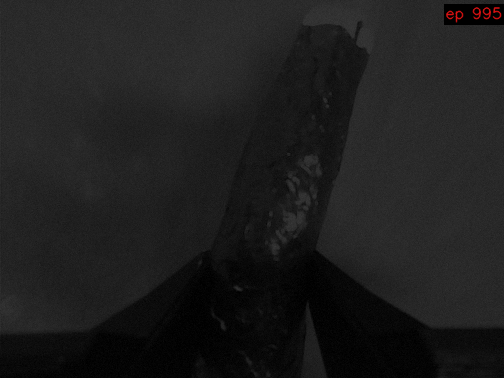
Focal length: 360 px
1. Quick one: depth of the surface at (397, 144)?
171 millimetres
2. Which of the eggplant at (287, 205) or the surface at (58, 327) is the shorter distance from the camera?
the eggplant at (287, 205)
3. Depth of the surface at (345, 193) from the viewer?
175 millimetres
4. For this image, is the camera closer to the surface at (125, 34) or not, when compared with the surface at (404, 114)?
nope
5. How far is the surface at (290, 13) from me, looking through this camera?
189 millimetres
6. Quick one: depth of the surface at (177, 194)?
198 millimetres
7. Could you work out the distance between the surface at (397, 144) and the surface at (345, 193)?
33 millimetres
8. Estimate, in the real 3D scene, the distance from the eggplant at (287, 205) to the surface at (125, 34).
175 millimetres
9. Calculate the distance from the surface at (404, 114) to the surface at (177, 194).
124 millimetres
